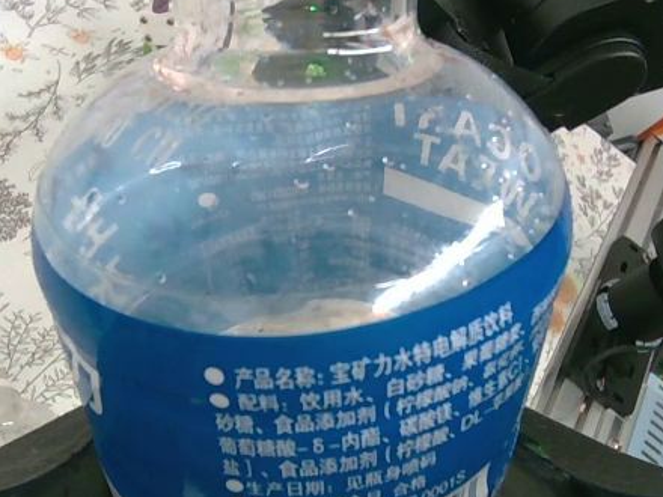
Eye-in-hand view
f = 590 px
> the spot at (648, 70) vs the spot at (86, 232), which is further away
the spot at (648, 70)
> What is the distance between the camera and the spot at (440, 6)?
24.0 centimetres
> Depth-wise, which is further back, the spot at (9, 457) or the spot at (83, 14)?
the spot at (83, 14)
